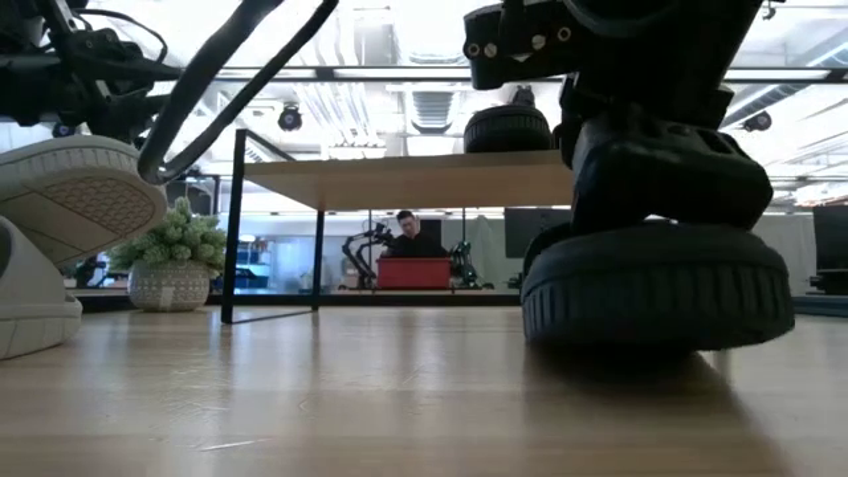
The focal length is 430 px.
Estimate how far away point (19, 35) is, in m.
0.385
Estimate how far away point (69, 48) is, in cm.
33.2
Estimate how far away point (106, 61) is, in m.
0.346
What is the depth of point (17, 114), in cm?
36.9
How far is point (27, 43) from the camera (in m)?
0.398
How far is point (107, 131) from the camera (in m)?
0.370
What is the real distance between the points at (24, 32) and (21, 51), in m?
0.019
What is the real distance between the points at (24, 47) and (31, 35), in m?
0.017
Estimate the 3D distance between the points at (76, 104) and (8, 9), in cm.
10.2
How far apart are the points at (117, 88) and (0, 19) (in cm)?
9.3
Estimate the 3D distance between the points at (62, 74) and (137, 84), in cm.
7.6
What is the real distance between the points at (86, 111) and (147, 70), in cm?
7.3
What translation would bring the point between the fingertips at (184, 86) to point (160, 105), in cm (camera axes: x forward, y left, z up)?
-0.1, 2.0, -1.6
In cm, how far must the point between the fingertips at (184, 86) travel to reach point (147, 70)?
2.8
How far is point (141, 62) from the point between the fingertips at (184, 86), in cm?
3.7
